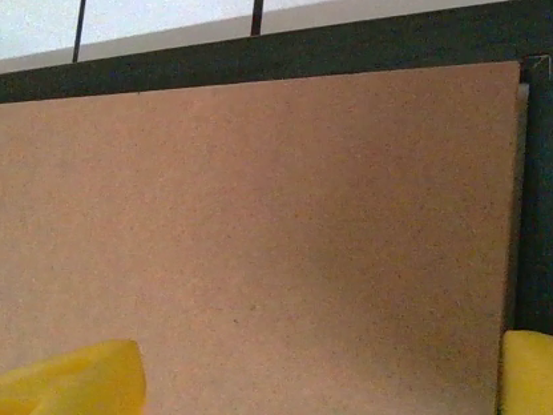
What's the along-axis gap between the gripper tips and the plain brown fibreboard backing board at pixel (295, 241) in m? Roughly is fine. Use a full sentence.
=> The fingertips would draw level with the plain brown fibreboard backing board after a forward move of 0.04 metres.
